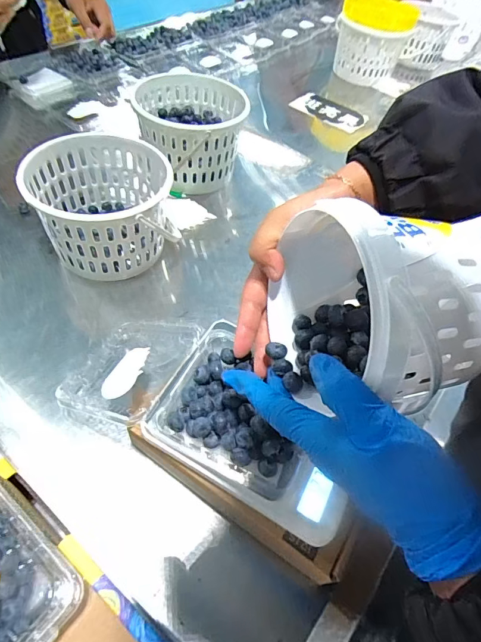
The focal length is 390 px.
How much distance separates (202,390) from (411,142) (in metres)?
0.253

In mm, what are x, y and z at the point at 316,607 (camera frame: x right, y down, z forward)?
(63, 239, 329)

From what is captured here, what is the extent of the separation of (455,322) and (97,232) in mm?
377

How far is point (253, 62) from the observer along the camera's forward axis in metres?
1.046

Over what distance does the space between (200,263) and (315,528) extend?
36.8 centimetres

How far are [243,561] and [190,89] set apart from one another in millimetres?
695

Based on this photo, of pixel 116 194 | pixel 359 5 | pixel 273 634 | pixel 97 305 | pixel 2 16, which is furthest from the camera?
pixel 359 5

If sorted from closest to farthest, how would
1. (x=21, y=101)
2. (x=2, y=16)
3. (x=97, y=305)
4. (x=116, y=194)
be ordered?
(x=97, y=305) < (x=116, y=194) < (x=2, y=16) < (x=21, y=101)

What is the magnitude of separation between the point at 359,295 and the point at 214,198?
41.2cm

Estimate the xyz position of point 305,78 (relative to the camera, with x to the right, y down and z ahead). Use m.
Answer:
(0.174, -0.647, 1.051)

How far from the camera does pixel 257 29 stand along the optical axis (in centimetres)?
118.0

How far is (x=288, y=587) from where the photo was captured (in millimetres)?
336

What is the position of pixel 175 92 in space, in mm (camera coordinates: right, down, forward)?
(-110, -388, 667)

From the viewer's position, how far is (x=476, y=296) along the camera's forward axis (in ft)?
0.721

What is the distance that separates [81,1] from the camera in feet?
2.786

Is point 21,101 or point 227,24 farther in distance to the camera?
point 227,24

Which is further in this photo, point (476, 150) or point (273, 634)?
point (273, 634)

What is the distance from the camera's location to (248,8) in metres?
1.242

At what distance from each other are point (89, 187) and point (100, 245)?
154 mm

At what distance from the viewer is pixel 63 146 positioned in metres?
0.509

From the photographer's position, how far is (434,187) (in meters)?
0.296

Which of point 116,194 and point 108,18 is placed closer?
point 116,194

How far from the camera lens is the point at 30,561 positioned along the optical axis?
0.275m
